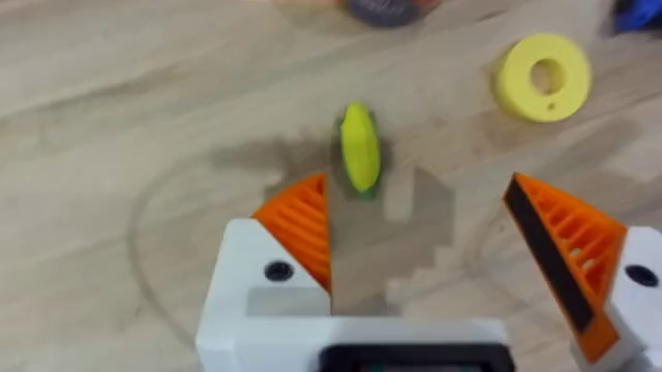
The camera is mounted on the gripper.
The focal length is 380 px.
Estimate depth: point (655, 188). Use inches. 15.9 inches
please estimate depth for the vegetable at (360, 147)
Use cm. 35.5 centimeters
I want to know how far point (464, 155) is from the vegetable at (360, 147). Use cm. 11.7 centimeters
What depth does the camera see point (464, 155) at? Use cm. 39.1 centimeters
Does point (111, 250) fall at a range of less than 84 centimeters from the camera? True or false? true
